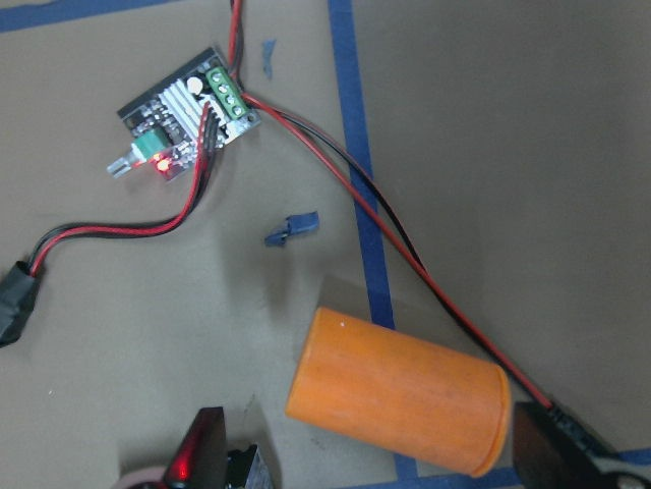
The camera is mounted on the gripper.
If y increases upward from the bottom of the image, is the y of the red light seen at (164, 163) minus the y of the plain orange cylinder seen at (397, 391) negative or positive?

positive

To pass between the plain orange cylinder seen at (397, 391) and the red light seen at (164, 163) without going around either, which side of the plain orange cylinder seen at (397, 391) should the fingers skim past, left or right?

left

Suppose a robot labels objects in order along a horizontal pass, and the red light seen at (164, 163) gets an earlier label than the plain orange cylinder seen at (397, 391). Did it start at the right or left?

left

